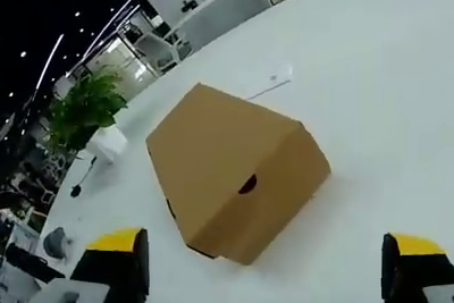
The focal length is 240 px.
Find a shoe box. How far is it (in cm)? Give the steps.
Position in the image: (233, 163)
Opposite edges: (177, 224), (278, 113)
Size in pixels = √((278 − 177)² + (224 − 113)²) = 150 px
Real size ≈ 15.4 cm
Depth = focal length × real size ÷ size in pixels = 240 × 15.4 ÷ 150 = 24.6 cm
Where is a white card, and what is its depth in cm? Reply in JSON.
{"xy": [270, 78], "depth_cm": 50.1}
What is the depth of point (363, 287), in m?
0.163
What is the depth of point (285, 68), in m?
0.494
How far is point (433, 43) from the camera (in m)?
0.294
